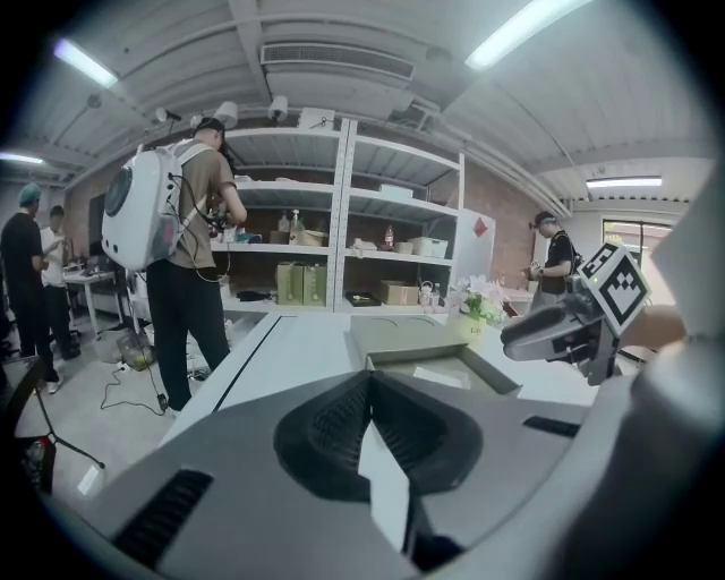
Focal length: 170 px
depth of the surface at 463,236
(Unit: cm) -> Looks like 137.8 centimeters.
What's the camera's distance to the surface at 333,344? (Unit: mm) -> The depth is 396 millimeters.
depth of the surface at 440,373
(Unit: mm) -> Estimated at 298 millimeters.
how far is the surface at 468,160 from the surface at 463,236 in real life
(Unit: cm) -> My estimate is 156.1 centimeters.
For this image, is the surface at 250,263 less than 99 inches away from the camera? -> yes
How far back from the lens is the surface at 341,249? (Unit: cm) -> About 113.9 centimeters.
